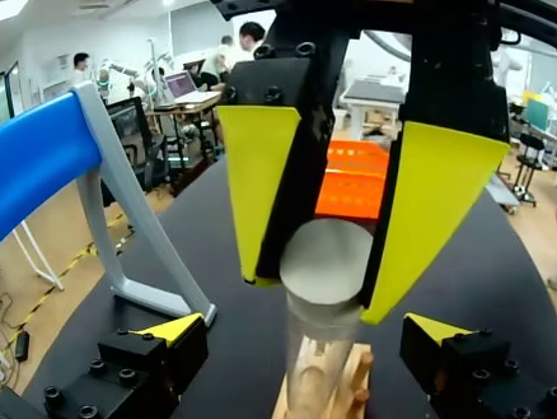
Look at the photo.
Depth reading at pixel (x=207, y=204)?
Options: 10in | 40in | 20in
20in

Depth reading at pixel (x=110, y=80)?
Options: 50in | 84in
84in

Depth reading at pixel (x=388, y=359)?
Options: 9in | 3in | 5in
9in

Depth reading at pixel (x=131, y=203)?
Options: 17in | 8in | 36in | 75in
8in

Depth reading at pixel (x=253, y=385)?
Options: 9in | 5in | 14in | 23in
9in

